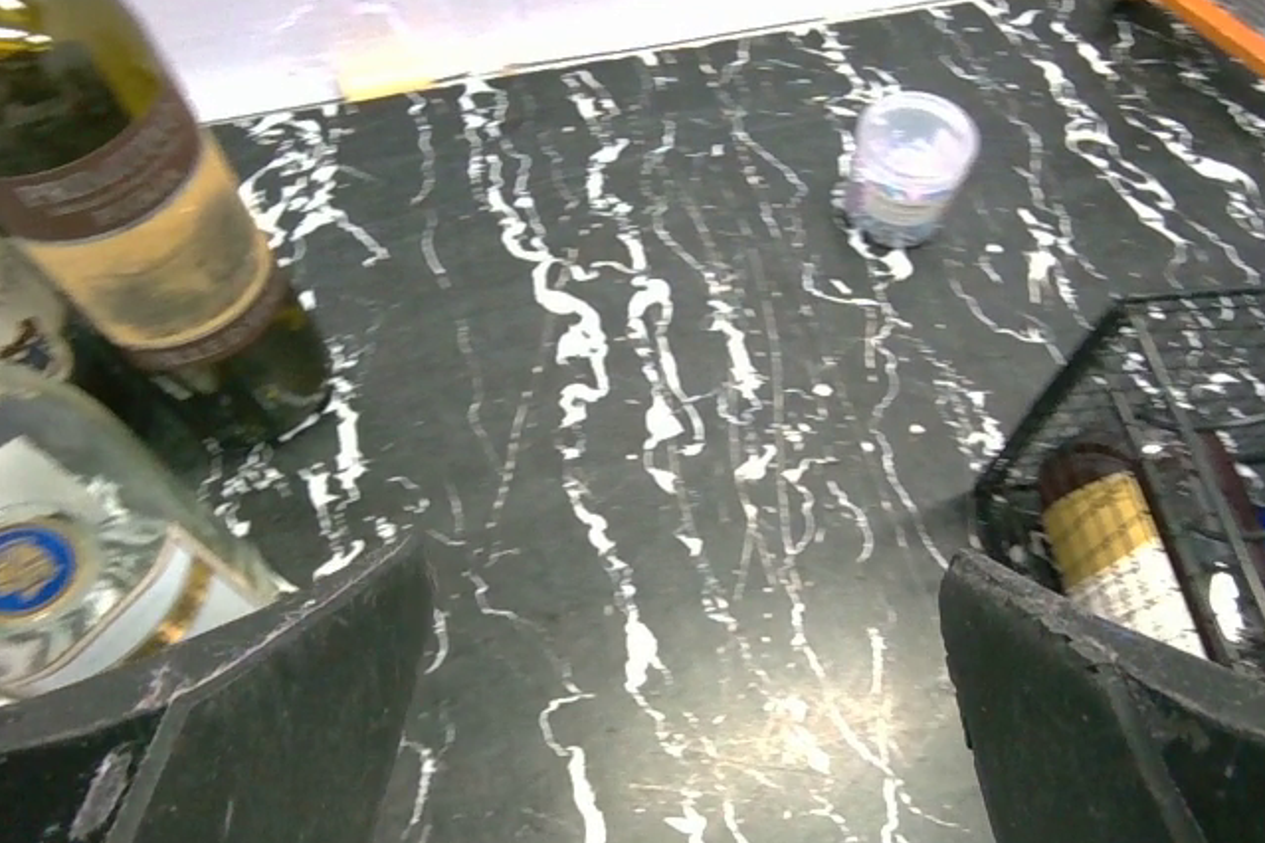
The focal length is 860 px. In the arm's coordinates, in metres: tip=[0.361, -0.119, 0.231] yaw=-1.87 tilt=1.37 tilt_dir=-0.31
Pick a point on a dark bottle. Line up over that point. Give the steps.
Dark bottle: pixel (24, 86)
Going straight down, the gripper lands at: (656, 760)
Gap right in the image ≈ -0.178 m
Gap up in the image ≈ 0.142 m
Image right, in the arm's axes = (cos(yaw), sin(yaw)) = (cos(-1.87), sin(-1.87)) = (-0.295, -0.956)
Image up, in the arm's axes = (-sin(yaw), cos(yaw)) = (0.956, -0.295)
Move = gap right · image right + gap up · image up = -0.178 · (-0.295, -0.956) + 0.142 · (0.956, -0.295) = (0.188, 0.128) m
Target = tip + move = (0.361, -0.119) + (0.188, 0.128) = (0.549, 0.009) m
Distance to move = √(0.188² + 0.128²) = 0.227 m
Already lined up (within 0.02 m)? 0.227 ≥ 0.02, so no
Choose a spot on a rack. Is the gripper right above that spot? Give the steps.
Rack: pixel (1242, 384)
Going straight down, the gripper lands at: (656, 760)
Gap right in the image ≈ 0.293 m
Gap up in the image ≈ 0.183 m
Image right, in the arm's axes = (cos(yaw), sin(yaw)) = (cos(-1.87), sin(-1.87)) = (-0.295, -0.956)
Image up, in the arm's axes = (-sin(yaw), cos(yaw)) = (0.956, -0.295)
Move = gap right · image right + gap up · image up = 0.293 · (-0.295, -0.956) + 0.183 · (0.956, -0.295) = (0.089, -0.334) m
Target = tip + move = (0.361, -0.119) + (0.089, -0.334) = (0.450, -0.453) m
Distance to move = √(0.089² + (-0.334)²) = 0.346 m
Lined up (within 0.02 m)? 0.346 ≥ 0.02, so no
